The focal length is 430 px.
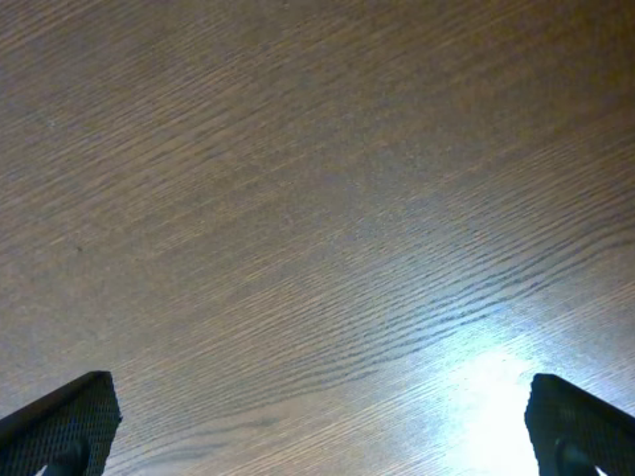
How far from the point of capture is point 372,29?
24.9cm

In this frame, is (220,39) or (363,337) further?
(363,337)

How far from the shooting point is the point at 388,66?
0.25 meters

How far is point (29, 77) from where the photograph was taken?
0.794 feet

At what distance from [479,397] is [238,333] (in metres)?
0.17

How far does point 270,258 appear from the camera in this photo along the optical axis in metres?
0.27

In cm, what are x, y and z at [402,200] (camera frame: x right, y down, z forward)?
(5.3, -2.4, 26.7)

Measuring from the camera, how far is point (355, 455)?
296 millimetres

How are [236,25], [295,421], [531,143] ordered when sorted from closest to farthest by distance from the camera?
[236,25] < [531,143] < [295,421]

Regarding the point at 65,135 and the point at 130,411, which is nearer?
the point at 65,135

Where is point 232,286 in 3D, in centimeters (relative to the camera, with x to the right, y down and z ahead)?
(-5.4, 3.0, 27.0)

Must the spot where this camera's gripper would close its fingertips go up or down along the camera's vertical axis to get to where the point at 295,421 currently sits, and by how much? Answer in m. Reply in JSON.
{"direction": "down", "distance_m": 0.089}

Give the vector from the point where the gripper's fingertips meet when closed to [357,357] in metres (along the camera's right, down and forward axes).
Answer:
(0.027, 0.044, 0.189)

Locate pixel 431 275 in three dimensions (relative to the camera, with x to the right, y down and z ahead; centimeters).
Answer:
(7.4, 2.4, 27.7)

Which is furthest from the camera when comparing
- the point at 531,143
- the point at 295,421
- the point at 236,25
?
the point at 295,421

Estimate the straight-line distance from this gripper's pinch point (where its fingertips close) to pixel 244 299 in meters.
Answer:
0.18

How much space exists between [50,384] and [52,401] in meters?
0.24

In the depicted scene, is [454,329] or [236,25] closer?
[236,25]

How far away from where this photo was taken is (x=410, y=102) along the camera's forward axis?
0.844ft

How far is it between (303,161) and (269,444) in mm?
190

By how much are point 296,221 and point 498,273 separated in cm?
13.5

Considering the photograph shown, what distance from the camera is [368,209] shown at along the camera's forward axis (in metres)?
0.27

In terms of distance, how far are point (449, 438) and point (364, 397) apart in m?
0.07

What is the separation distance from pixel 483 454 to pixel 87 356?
27.6cm

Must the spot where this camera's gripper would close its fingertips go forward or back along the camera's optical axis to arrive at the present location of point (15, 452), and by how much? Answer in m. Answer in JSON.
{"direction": "back", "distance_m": 0.030}

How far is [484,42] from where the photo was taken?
0.25 meters

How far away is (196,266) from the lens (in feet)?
0.88
